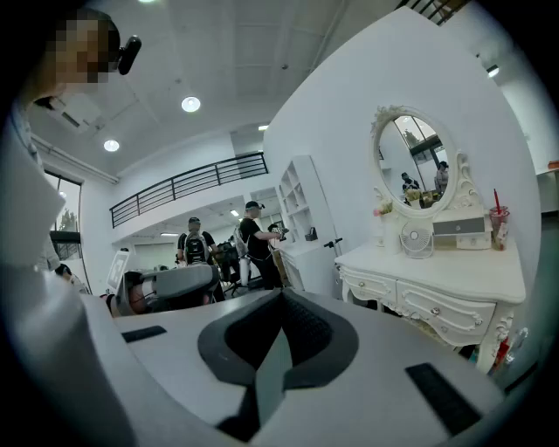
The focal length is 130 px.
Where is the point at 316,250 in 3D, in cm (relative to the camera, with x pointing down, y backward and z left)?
(30.9, -152.3, -41.6)

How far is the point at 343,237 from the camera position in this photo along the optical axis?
1.437 m

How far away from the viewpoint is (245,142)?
4037 mm

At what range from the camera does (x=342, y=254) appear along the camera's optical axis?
1.542m

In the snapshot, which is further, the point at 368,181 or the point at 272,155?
the point at 272,155

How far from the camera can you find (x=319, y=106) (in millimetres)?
1057

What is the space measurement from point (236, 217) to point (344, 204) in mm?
3853

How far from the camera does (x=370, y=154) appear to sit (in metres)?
0.766

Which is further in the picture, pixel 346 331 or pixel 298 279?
pixel 298 279

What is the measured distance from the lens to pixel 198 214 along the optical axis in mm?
3795

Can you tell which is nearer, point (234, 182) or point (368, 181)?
point (368, 181)

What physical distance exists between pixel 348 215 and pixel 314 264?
2.266 feet

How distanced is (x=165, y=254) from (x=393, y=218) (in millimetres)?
6129

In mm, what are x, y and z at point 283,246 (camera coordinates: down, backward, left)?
(413, -2388, -33)

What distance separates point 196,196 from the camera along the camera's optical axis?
348.3 cm

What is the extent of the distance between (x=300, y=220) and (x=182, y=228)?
4.192 meters

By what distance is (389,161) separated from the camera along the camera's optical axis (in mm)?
685

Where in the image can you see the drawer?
(444, 310)
